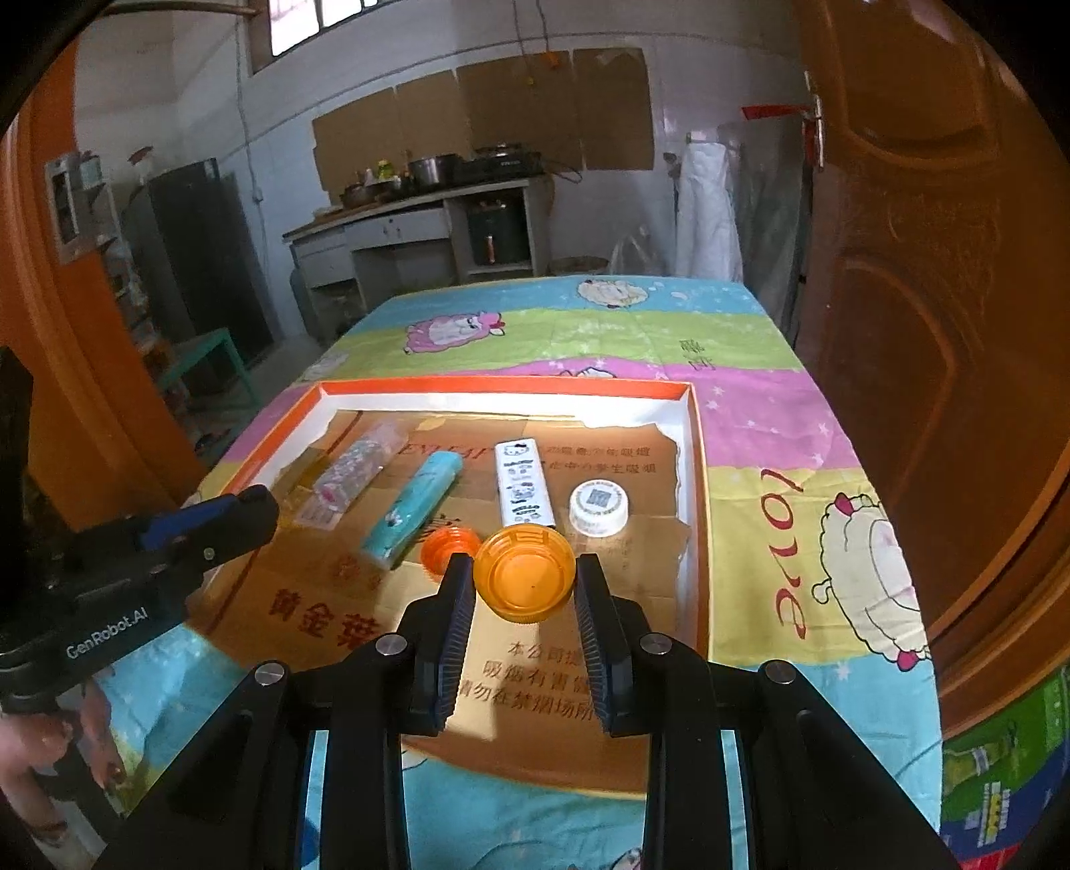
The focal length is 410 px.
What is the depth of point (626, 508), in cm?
20.2
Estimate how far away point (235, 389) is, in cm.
183.3
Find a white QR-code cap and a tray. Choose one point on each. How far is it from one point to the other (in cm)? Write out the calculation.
White QR-code cap: pixel (601, 507), depth ~ 20.0 cm
Tray: pixel (508, 384), depth ~ 28.0 cm
Difference in the image plane ~ 9.0 cm
Depth difference = 28.0 - 20.0 = 8.0 cm
Total distance = sqrt(difference in the image plane**2 + depth difference**2) = sqrt(9.0**2 + 8.0**2) = 12.0 cm
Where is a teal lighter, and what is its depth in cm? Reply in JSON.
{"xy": [415, 512], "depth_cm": 21.7}
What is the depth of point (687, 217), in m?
1.12
